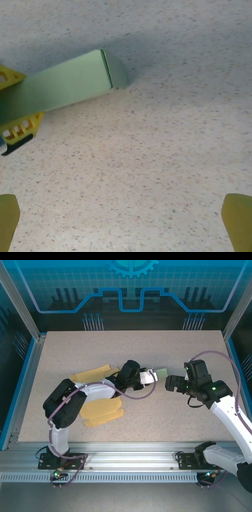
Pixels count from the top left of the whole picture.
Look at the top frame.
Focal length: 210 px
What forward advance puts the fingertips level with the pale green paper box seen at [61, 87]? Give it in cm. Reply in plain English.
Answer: The axial distance from the jaws to the pale green paper box seen at [61, 87] is 14.0 cm.
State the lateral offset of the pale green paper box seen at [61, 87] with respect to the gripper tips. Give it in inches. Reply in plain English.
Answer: To line the gripper up with the pale green paper box seen at [61, 87], it needs to move 2.3 in left.
